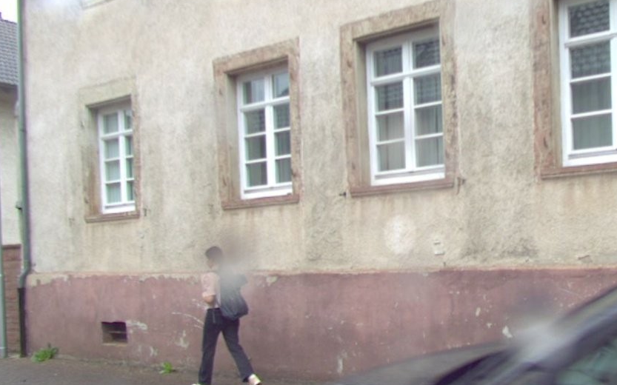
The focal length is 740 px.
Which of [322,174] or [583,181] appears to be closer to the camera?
[583,181]

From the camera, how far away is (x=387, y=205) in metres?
7.28

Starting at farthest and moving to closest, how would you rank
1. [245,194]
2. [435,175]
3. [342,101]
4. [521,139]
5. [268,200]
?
[245,194], [268,200], [342,101], [435,175], [521,139]

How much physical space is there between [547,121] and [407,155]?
210cm

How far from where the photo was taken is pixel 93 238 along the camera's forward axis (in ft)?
35.2

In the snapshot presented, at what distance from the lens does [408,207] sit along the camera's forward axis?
7.12 m

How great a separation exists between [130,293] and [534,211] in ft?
19.0

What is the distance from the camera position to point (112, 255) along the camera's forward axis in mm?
10406

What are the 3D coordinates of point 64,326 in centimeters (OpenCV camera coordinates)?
(-344, 189, 1104)

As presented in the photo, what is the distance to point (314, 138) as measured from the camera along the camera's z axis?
7.97 meters

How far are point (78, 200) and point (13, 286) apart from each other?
7.39 feet

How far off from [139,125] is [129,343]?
276 cm

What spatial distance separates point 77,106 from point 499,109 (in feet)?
22.2

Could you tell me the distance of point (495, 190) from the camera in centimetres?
644

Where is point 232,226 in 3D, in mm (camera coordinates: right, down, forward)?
(-860, 387, 8808)

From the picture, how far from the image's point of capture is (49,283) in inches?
446

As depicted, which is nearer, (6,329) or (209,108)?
(209,108)

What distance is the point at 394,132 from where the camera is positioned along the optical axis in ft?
26.5

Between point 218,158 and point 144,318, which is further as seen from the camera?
point 144,318

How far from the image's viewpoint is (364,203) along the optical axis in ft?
24.5

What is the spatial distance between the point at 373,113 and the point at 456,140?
120 centimetres

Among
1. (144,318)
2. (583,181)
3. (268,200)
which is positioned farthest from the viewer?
(144,318)

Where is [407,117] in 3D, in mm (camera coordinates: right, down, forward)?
(1074, -787, 7981)
